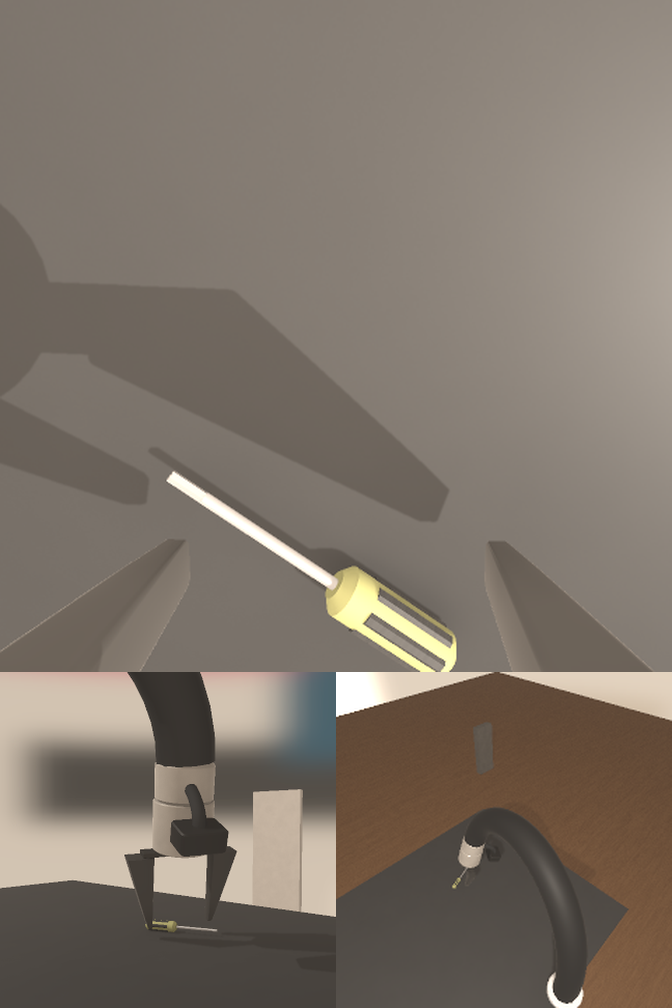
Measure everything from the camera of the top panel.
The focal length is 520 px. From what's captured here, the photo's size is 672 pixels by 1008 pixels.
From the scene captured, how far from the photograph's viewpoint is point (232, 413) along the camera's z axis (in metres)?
0.134

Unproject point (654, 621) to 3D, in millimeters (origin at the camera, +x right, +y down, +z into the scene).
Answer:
(91, 81, 142)

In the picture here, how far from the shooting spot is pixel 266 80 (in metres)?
0.103

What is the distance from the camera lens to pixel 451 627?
15.3 cm

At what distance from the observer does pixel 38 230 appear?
0.399 feet

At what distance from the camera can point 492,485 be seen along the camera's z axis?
5.19 inches

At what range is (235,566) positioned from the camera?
0.154 meters

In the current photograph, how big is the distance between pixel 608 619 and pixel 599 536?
0.101 ft

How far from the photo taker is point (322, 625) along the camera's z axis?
0.159 meters

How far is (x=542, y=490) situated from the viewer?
13.1 cm

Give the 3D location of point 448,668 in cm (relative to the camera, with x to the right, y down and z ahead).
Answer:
(3.1, 9.1, 14.0)

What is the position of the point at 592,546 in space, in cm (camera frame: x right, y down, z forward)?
(6.9, 5.7, 13.5)

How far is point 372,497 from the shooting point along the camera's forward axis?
0.453 ft

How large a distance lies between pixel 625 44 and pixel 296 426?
107 millimetres
